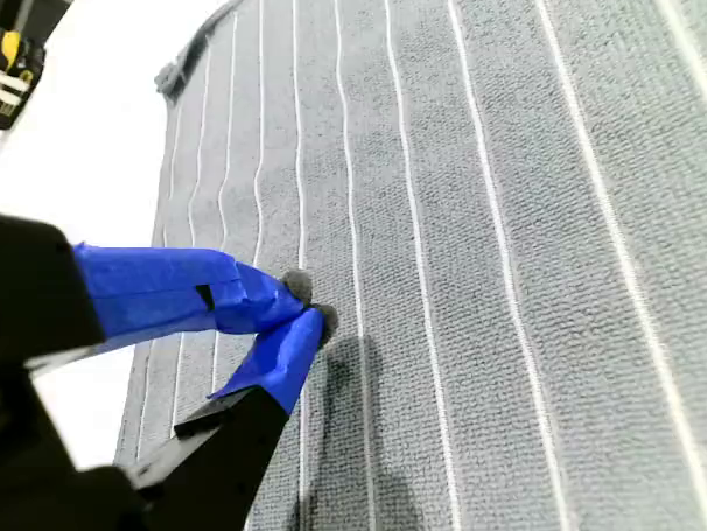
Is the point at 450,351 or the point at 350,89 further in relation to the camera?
the point at 350,89

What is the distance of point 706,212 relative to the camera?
104mm

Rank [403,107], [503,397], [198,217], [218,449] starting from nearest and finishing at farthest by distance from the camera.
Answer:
1. [218,449]
2. [503,397]
3. [403,107]
4. [198,217]

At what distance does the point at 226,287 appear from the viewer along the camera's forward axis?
0.10m

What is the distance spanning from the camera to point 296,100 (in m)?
0.22

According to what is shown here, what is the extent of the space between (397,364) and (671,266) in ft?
0.23

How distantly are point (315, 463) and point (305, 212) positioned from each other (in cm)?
8.6

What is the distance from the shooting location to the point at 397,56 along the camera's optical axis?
185mm

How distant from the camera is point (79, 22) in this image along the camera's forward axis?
52.2 centimetres

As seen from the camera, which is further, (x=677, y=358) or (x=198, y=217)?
(x=198, y=217)

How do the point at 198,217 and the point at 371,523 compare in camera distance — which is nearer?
the point at 371,523

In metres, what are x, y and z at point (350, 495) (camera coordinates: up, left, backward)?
(-0.060, 0.001, -0.139)

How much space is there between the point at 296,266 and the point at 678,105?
12.0 cm

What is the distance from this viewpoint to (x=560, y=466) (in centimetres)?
10.8

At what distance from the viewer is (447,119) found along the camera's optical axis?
159 millimetres

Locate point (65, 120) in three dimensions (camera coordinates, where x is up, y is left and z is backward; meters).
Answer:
(0.122, 0.242, -0.448)

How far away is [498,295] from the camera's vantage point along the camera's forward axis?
0.425 feet

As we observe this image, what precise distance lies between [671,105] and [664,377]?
0.192 feet

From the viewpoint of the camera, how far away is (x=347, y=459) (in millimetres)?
144

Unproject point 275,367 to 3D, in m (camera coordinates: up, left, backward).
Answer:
(-0.021, 0.016, -0.108)

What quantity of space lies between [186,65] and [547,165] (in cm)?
25.6

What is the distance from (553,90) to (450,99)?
33mm

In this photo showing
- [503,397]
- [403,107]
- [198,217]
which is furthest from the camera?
[198,217]
